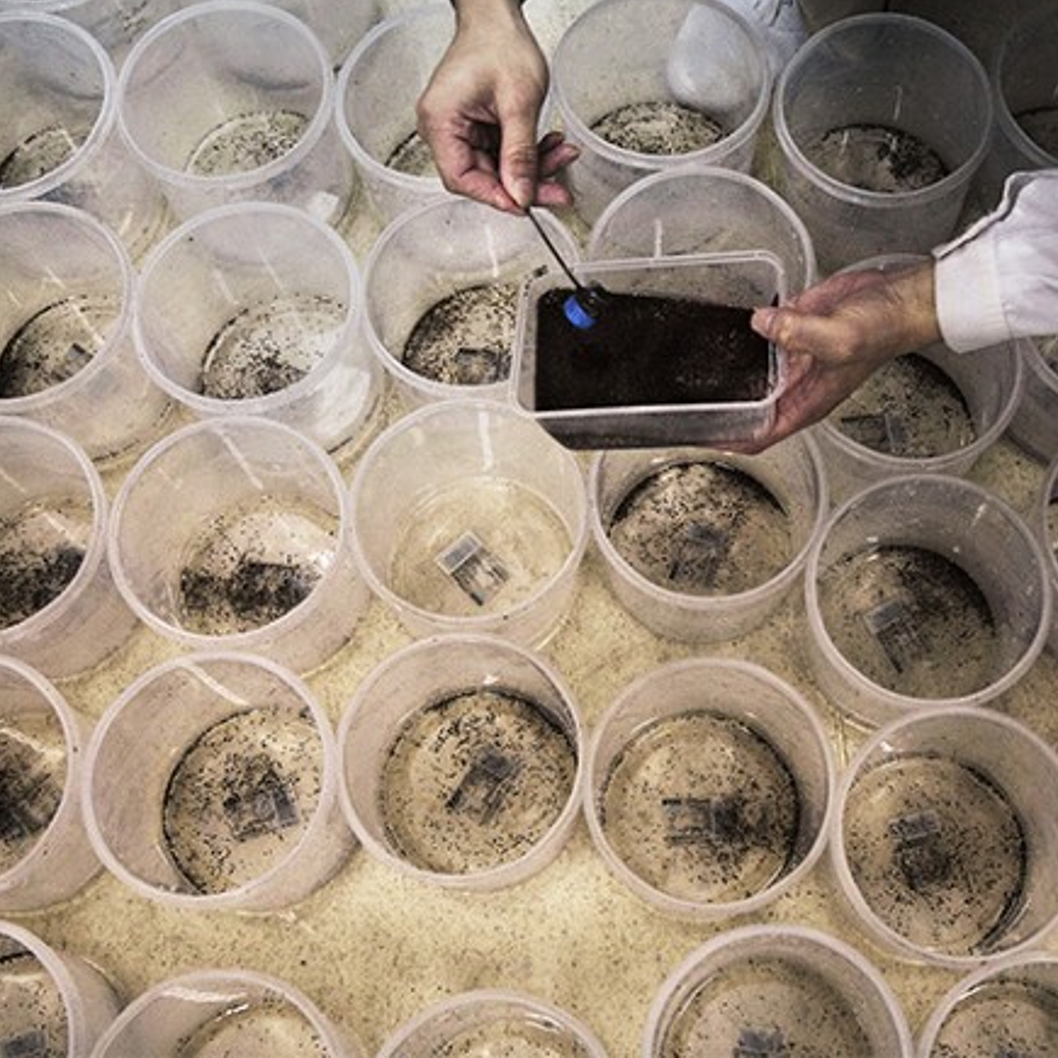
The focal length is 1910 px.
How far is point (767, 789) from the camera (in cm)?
136.3
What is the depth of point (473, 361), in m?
1.48
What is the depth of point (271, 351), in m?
1.51
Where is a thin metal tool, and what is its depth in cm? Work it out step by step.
Position in the image: (580, 290)
Edges: (531, 207), (592, 327)
Size in the image = sqrt((592 - 531)^2 + (327 - 207)^2) = 135 px
Physical size: about 8.6 cm
Depth = focal length * physical size / size in the image = 1910 * 8.6 / 135 = 121.7 cm
